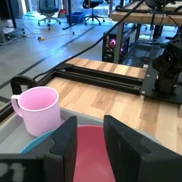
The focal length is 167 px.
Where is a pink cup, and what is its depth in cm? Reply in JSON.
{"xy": [40, 110], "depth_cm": 32.4}
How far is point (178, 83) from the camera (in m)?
0.49
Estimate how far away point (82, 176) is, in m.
0.28
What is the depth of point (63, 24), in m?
5.07
